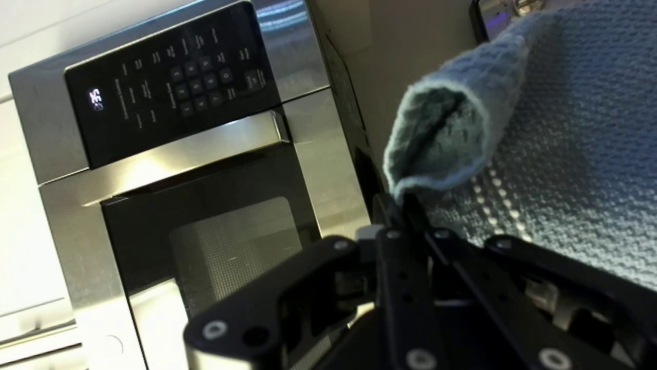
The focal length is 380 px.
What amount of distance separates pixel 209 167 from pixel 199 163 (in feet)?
0.056

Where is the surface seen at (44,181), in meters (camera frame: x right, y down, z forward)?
(-0.351, -0.005, 0.463)

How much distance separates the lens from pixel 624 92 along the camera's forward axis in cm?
14.8

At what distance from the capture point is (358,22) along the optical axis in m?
0.654

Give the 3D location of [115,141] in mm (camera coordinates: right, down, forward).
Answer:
(-259, -53, 453)

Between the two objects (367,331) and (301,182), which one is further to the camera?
(301,182)

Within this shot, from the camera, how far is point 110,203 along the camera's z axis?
1.484 ft

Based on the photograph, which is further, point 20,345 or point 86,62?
point 20,345

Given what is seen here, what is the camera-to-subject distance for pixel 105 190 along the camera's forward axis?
41.3 centimetres

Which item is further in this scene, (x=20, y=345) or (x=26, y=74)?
(x=20, y=345)

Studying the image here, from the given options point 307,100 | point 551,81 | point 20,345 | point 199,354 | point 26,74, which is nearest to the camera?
point 199,354

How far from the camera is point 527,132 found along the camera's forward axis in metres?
0.156

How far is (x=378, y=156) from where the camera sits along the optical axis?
77.6cm

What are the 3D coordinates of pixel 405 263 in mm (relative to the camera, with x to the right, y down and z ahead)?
(21, 22, 104)

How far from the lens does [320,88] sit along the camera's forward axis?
41.7 centimetres

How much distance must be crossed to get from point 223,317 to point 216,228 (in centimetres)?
36.8

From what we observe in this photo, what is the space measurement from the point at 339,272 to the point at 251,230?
332 mm

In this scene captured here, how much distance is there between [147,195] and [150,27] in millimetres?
197

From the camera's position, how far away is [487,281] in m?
0.095

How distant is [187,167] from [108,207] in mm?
137

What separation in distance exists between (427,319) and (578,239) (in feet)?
0.349

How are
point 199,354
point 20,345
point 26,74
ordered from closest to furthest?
1. point 199,354
2. point 26,74
3. point 20,345

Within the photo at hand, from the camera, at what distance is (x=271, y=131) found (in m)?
0.385
